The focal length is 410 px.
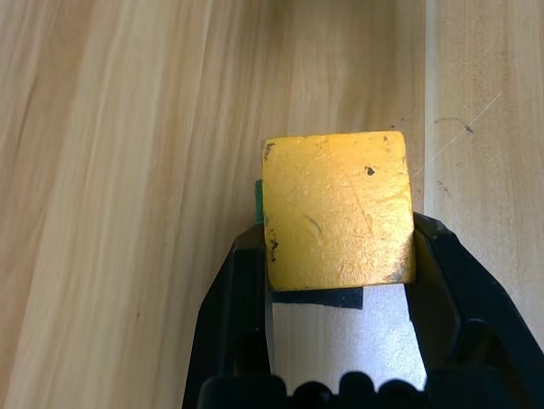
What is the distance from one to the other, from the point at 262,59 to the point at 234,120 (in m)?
0.04

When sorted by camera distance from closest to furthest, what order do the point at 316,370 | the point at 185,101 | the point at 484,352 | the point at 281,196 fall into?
the point at 484,352 < the point at 281,196 < the point at 316,370 < the point at 185,101

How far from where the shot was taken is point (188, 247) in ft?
0.76

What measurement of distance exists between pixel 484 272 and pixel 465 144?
168 millimetres

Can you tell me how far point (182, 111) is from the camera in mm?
252

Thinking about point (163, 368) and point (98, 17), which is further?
point (98, 17)

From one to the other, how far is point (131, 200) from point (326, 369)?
14.6 cm

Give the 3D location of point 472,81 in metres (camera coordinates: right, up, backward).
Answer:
(0.122, 0.074, -0.243)

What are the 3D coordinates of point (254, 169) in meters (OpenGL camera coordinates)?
(-0.010, 0.021, -0.241)

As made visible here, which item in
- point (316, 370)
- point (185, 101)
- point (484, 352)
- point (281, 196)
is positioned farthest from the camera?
point (185, 101)

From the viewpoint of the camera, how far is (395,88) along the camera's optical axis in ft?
0.81

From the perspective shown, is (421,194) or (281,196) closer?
(281,196)

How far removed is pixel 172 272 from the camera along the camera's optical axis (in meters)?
0.23

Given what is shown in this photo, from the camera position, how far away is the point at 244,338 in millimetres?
82

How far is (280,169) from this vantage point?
0.11 metres

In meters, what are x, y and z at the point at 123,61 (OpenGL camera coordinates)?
(-0.095, 0.092, -0.263)

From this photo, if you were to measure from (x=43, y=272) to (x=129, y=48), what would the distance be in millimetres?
149

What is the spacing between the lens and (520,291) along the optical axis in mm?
211

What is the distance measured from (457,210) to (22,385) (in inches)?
10.20

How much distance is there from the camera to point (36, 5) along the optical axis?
277mm

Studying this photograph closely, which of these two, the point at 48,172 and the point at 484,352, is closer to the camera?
the point at 484,352

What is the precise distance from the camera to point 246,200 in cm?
23.6

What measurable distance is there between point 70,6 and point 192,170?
145mm
